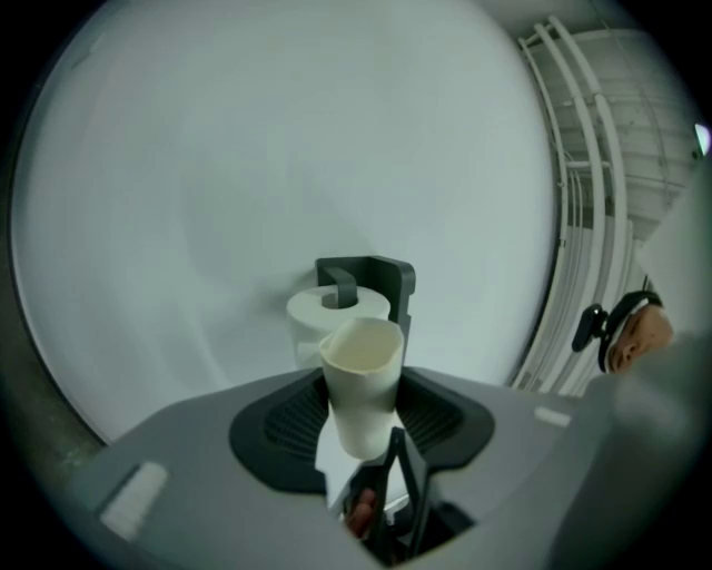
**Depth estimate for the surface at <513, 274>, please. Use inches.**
13.8 in

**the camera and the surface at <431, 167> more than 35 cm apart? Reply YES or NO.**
NO

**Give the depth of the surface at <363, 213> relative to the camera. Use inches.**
8.9 in

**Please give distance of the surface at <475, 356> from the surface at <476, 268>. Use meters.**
0.256 m

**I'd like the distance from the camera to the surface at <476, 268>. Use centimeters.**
30.4 cm

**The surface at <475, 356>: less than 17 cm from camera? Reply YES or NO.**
NO

